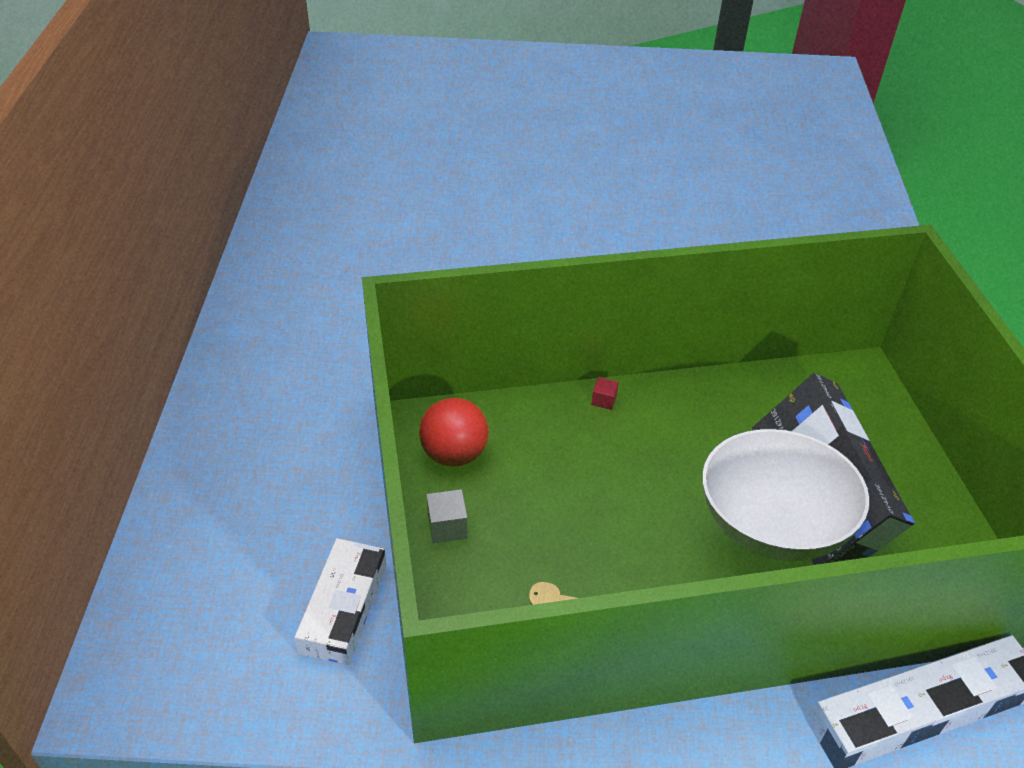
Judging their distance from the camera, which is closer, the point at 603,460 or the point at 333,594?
the point at 333,594

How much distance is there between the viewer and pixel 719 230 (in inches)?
52.98

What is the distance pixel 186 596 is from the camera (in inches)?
37.01

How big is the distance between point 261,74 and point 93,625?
0.819m

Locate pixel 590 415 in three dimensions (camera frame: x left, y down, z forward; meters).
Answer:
(-0.085, 0.034, 1.106)

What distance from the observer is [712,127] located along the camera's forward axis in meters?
1.520

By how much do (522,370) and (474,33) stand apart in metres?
2.376

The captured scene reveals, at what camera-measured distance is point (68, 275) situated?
33.76 inches

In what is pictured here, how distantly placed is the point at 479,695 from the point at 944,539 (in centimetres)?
50.0

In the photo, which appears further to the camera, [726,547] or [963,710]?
[726,547]

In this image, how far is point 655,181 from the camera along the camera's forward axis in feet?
4.657

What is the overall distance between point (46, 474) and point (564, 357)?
52.8 centimetres

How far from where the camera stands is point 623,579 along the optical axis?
0.962m

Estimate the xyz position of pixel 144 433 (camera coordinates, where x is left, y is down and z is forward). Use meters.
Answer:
(0.377, 0.051, 1.049)

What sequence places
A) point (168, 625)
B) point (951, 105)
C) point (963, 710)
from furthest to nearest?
point (951, 105), point (168, 625), point (963, 710)

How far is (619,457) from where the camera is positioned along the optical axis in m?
1.066

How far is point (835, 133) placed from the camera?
151.8 cm
